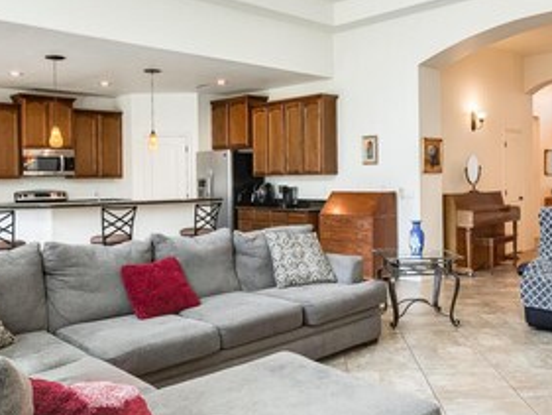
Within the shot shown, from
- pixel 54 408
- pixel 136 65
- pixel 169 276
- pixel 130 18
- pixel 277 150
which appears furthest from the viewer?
pixel 277 150

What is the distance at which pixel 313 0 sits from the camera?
6.71 m

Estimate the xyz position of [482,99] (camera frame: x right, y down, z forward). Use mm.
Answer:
(3117, -1636, 7909)

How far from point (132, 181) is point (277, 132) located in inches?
114

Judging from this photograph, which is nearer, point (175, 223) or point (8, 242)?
point (8, 242)

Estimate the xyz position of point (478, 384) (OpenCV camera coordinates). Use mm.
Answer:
(1281, 1102, 3410)

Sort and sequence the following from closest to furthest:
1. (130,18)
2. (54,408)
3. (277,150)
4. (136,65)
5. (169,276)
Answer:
(54,408)
(169,276)
(130,18)
(136,65)
(277,150)

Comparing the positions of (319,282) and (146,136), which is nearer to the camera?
(319,282)

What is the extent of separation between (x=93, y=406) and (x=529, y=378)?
9.64 feet

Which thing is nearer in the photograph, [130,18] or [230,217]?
[130,18]

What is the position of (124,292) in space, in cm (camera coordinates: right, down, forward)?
(-96, 53, 368)

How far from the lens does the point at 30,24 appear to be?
481cm

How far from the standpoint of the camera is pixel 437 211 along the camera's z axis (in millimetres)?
6964

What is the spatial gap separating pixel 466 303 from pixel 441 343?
1.42 meters

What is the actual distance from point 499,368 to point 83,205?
4545 mm

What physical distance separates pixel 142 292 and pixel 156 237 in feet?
1.66

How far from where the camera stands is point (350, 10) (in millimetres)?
6792

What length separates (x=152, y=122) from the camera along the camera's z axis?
9283mm

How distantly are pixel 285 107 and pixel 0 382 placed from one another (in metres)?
6.95

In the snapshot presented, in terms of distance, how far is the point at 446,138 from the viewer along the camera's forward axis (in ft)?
24.0

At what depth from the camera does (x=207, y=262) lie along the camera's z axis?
4.11m

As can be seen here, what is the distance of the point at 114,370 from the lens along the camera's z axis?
8.62 ft

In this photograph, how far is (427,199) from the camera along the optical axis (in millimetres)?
6778
